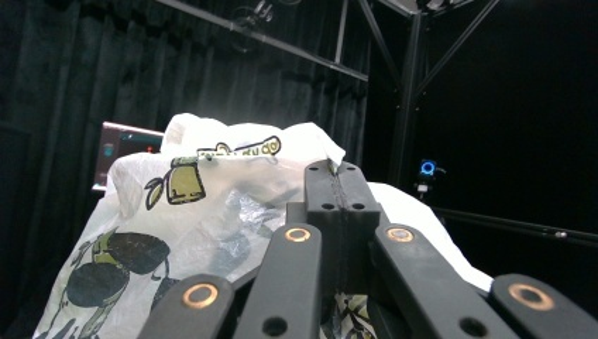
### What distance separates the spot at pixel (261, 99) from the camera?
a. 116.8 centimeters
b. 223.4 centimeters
b

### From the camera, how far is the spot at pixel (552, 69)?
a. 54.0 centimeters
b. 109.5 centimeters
b

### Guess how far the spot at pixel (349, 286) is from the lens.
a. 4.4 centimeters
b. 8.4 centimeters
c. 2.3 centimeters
b

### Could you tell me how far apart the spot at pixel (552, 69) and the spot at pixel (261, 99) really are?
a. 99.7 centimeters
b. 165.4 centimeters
b

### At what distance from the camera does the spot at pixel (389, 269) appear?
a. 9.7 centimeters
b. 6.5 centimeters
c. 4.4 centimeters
b

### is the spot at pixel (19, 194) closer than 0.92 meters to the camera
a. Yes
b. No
b

